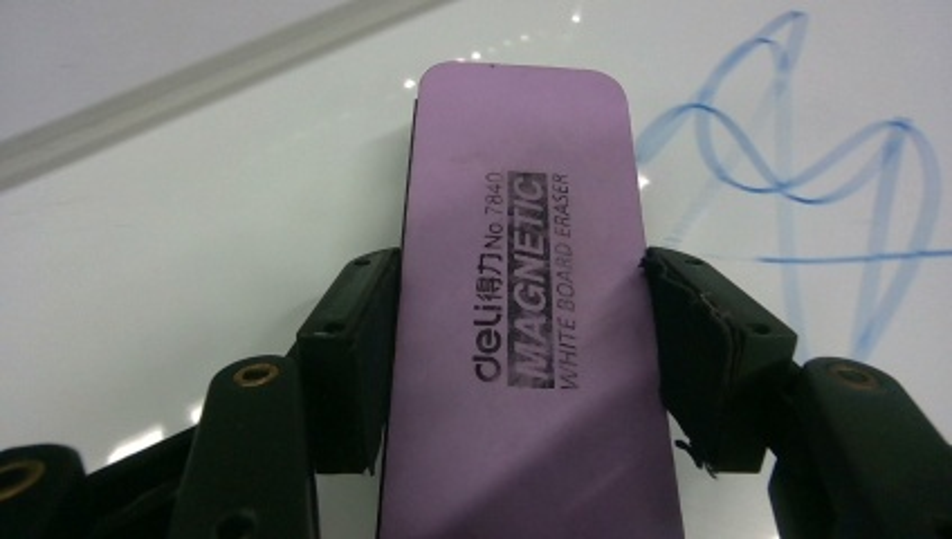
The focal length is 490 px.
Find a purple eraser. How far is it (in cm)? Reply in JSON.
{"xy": [531, 441], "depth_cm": 7.8}
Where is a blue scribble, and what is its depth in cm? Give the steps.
Position in the image: (894, 138)
Edge pixels: (698, 91), (903, 296)
Span in the image = √((903 − 698)² + (296 − 91)²) = 290 px
Actual span ≈ 8.1 cm
Depth = focal length × actual span ÷ span in the image = 490 × 8.1 ÷ 290 = 13.7 cm
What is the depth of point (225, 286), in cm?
12.9
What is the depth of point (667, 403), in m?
0.081
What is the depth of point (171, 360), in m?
0.122
